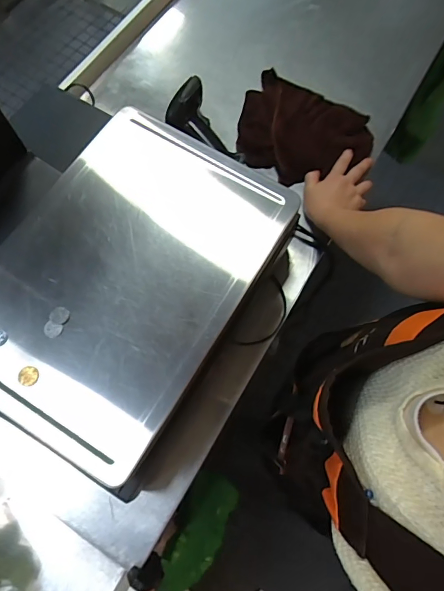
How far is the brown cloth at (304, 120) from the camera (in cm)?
64.3
